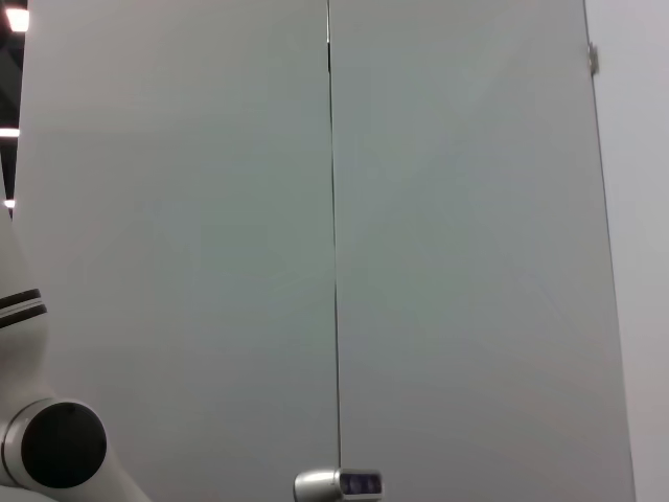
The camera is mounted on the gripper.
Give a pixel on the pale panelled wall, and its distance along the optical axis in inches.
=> (x=335, y=251), 32.6 inches
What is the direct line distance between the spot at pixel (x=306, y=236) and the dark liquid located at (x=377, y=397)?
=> not visible
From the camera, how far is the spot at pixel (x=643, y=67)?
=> 34.1 inches
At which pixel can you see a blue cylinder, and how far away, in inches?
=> no blue cylinder in this image
